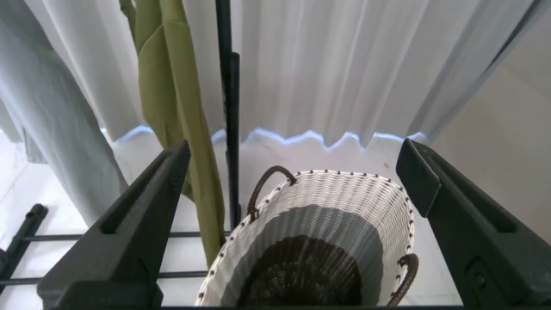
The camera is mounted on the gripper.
Query: Report the depth value at the surface at (485, 119). No need to be exact. Don't use digits.
Result: One thousand thirty millimetres.
Query: From this vantage point, how far off is the surface at (405, 119)? No need to be exact. Don't use digits.
Result: One thousand three hundred forty-eight millimetres.
Query: What is the depth value of the surface at (281, 99)? No need to be exact. Don't use digits.
Result: One thousand two hundred twenty-five millimetres.
Query: The surface at (128, 74) is how far from the camera? No need to be exact. Don't use digits.
Result: One thousand ninety-six millimetres.
